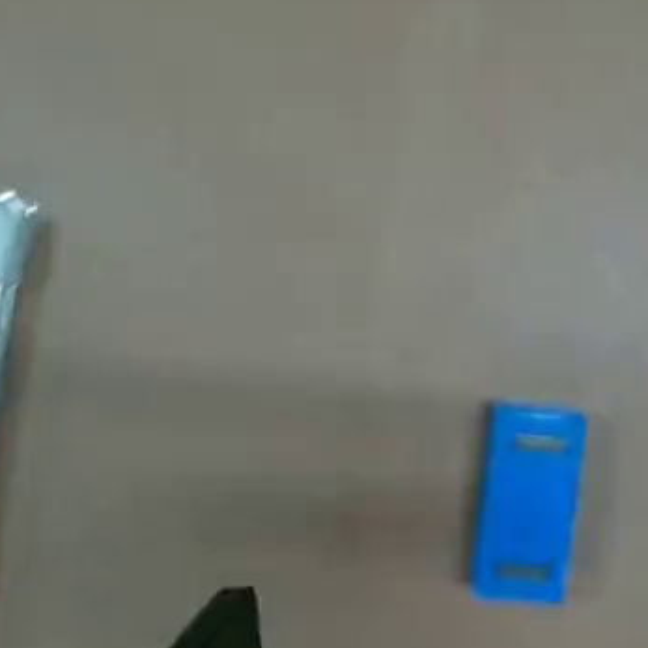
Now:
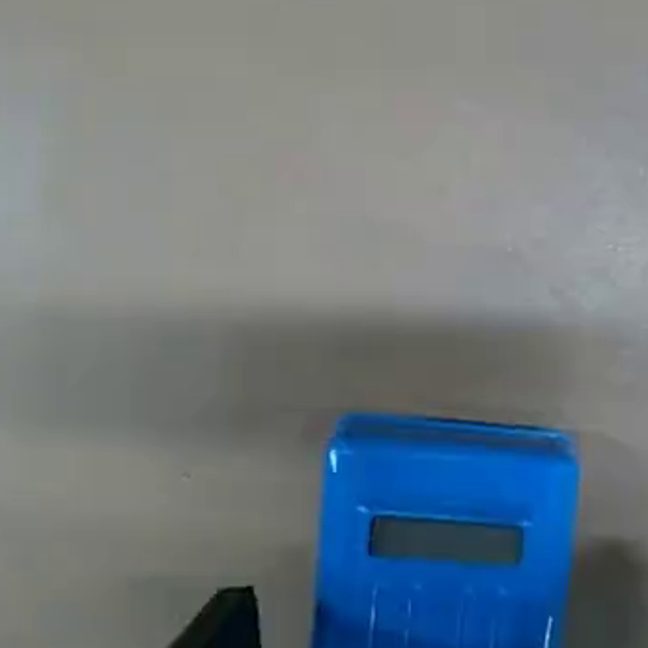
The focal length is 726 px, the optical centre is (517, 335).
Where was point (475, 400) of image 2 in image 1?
[536, 401]
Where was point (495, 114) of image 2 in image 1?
[547, 284]
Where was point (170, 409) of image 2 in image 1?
[408, 403]
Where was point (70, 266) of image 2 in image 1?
[367, 342]
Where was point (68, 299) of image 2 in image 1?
[366, 356]
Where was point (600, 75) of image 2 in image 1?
[590, 269]
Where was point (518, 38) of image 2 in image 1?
[557, 253]
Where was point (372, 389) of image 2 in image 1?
[494, 396]
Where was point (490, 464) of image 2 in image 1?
[549, 422]
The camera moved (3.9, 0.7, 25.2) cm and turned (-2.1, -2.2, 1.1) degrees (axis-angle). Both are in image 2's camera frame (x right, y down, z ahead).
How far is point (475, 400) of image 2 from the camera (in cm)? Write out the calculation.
Match in image 1: (536, 401)
Lens distortion: small
Without the rotation = (536, 401) rotated by (2.1, 2.2, -1.1) degrees = (565, 374)
Shift in x = 565 - 475 = 90 px
Pixels from centre = 565 - 517 = 48 px
Depth = (focal length * move right - pixels from centre * move ahead) / shift = (726 * 3.9 - 48 * 25.2) / 90 = (2831.4 - 1209.6) / 90 = 1621.8 / 90 = 18.0 cm
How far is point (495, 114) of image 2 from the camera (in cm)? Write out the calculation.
Match in image 1: (547, 284)
Lens distortion: small
Without the rotation = (547, 284) rotated by (2.1, 2.2, -1.1) degrees = (574, 256)
Shift in y = 256 - 114 = 142 px
Pixels from centre = 256 - 335 = -79 px
Depth = (focal length * move down - pixels from centre * move ahead) / shift = (726 * 0.7 - (-79) * 25.2) / 142 = (508.2 - (-1990.8)) / 142 = 2499 / 142 = 17.6 cm
